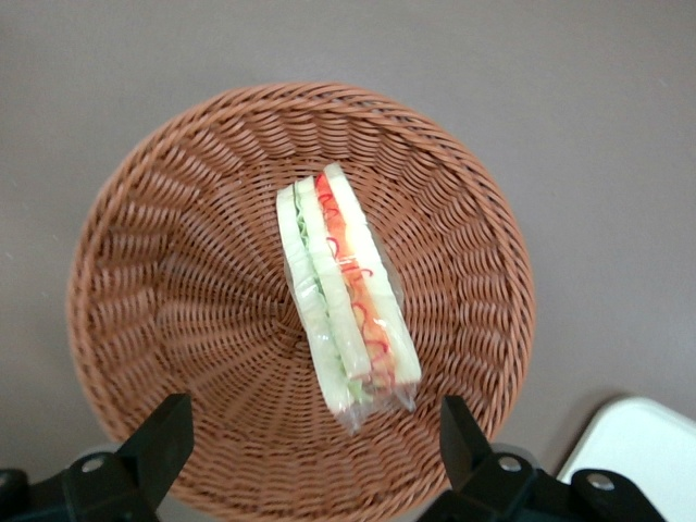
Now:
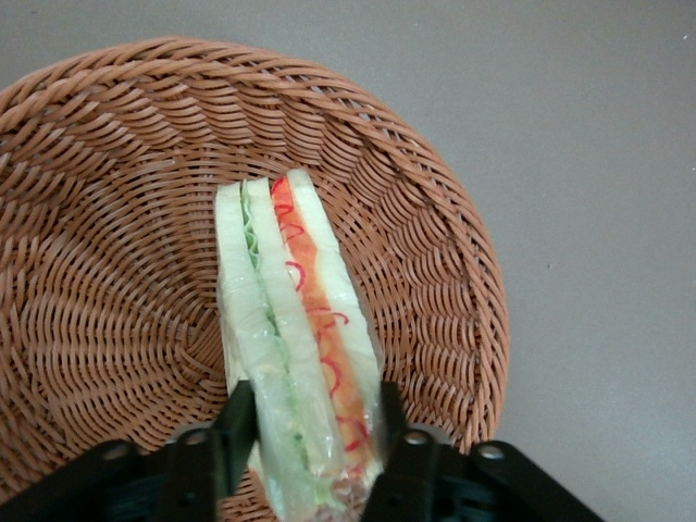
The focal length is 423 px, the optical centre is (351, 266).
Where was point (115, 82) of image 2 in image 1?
[196, 132]
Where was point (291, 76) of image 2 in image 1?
[317, 96]
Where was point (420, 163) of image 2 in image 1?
[425, 135]
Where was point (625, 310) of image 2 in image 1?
[631, 216]
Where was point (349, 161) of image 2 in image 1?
[371, 148]
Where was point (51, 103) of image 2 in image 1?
[157, 159]
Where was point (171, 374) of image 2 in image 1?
[273, 343]
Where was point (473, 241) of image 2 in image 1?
[480, 184]
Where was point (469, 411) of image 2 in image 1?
[509, 319]
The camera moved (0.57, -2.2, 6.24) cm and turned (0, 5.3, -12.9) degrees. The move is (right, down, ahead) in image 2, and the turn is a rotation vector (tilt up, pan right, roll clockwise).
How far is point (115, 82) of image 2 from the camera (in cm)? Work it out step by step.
Same point in image 1: (196, 132)
Lens distortion: small
Corrected for the turn = (196, 132) rotated by (0, -5.3, 12.9) degrees = (186, 90)
Shift in x = 186 − 115 = 71 px
Pixels from centre = 186 − 351 = -165 px
Depth = (focal length × move right − pixels from centre × move ahead) ÷ shift = (423 × 0.57 − (-165) × 6.24) ÷ 71 = (241.11 − (-1029.6)) ÷ 71 = 1270.71 ÷ 71 = 17.9 cm
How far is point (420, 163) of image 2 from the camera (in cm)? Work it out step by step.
Same point in image 1: (425, 135)
Lens distortion: small
Corrected for the turn = (425, 135) rotated by (0, -5.3, 12.9) degrees = (412, 152)
Shift in y = 152 − 163 = -11 px
Pixels from centre = 152 − 266 = -114 px
Depth = (focal length × move down − pixels from centre × move ahead) ÷ shift = (423 × (-2.2) − (-114) × 6.24) ÷ (-11) = (-930.6 − (-711.36)) ÷ (-11) = -219.24 ÷ (-11) = 19.9 cm
